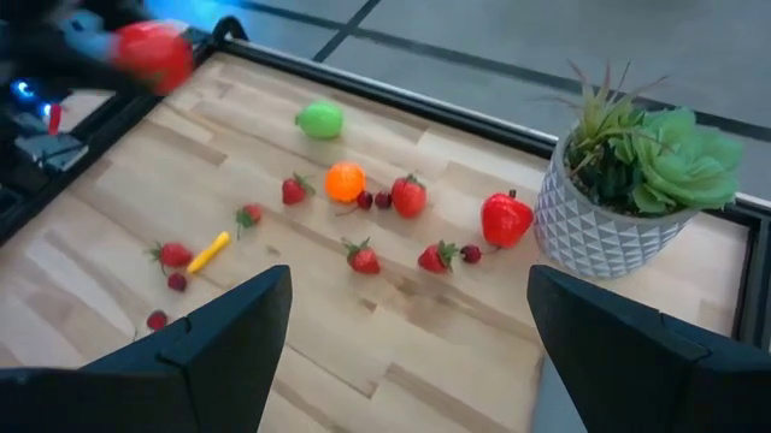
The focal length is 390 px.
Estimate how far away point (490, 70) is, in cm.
194.1
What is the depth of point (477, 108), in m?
1.803
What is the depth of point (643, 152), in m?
0.317
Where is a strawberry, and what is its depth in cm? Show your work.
Position in the image: (435, 260)
Edges: (432, 271), (444, 242)
Apparent span = sqrt((444 - 432)^2 + (271 - 242)^2) = 31 px
Real span: about 3.5 cm
Depth = focal length * real span / apparent span = 390 * 3.5 / 31 = 44.0 cm
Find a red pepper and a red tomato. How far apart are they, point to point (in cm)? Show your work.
Red pepper: at (507, 214), depth: about 42.9 cm
Red tomato: at (153, 52), depth: about 28.3 cm
Offset across the image: about 32.5 cm
Depth offset = 42.9 - 28.3 = 14.6 cm
Distance = sqrt(offset across the image^2 + depth offset^2) = sqrt(32.5^2 + 14.6^2) = 35.6 cm
